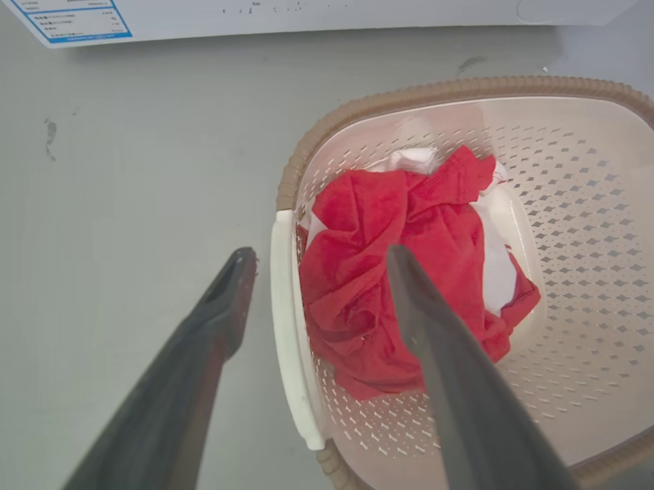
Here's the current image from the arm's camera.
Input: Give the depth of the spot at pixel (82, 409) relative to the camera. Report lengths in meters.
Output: 0.296 m
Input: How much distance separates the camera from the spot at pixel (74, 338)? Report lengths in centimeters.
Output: 30.3 cm
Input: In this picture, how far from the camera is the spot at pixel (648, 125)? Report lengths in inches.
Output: 9.1 in
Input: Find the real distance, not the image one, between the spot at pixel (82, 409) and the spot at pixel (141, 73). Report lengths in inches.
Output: 12.9 in
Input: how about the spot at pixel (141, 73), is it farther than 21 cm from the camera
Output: yes
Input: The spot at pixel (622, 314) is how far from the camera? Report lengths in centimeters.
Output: 28.2 cm
